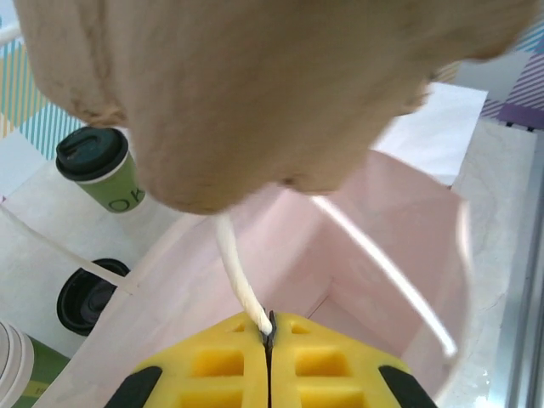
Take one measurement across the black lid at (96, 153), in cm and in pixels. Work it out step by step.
True size ≈ 8.0 cm
Edge pixels: (57, 153), (126, 153)
Size in the image = 126 − 57 = 69 px
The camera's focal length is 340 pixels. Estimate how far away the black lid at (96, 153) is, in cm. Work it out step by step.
Distance from the camera = focal length × true size / size in the image = 340 × 8.0 / 69 = 39.4 cm
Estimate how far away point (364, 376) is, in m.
0.061
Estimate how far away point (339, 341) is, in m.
0.073
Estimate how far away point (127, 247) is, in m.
0.461
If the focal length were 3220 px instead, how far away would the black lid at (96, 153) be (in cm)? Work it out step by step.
Distance from the camera = focal length × true size / size in the image = 3220 × 8.0 / 69 = 373.3 cm
